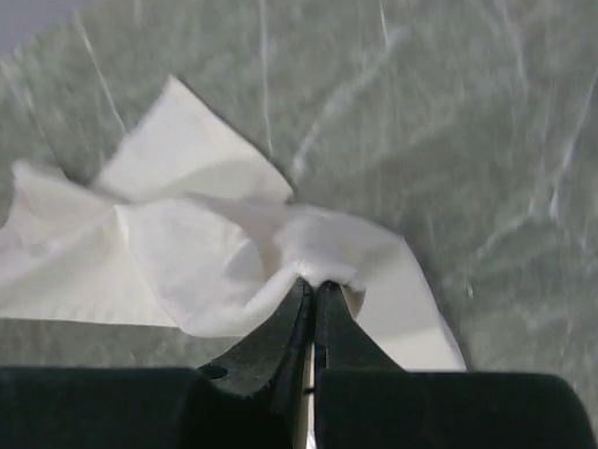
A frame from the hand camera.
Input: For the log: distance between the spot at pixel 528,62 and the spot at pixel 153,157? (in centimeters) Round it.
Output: Looks like 36 cm.
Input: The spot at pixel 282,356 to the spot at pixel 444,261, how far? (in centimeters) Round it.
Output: Straight line: 30 cm.
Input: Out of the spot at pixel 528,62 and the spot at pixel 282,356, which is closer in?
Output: That's the spot at pixel 282,356.
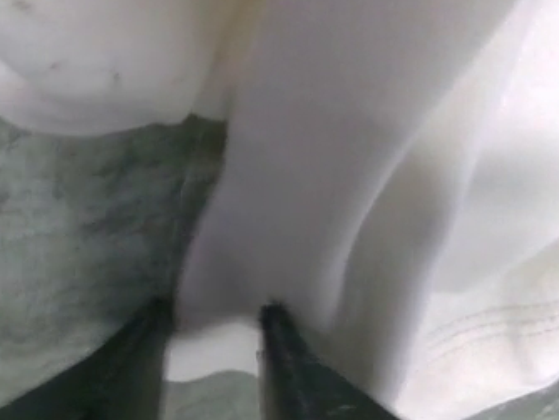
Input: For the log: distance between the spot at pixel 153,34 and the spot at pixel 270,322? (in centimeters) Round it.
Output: Looks like 6 cm.
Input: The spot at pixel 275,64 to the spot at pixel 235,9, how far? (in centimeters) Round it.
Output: Straight line: 1 cm.
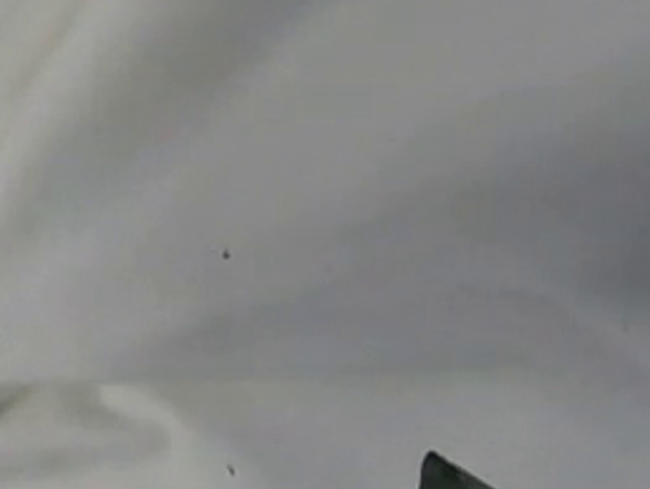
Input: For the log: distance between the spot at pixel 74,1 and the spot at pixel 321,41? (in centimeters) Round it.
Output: Looks like 5 cm.
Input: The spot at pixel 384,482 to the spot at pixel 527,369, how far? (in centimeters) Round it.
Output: Straight line: 4 cm.
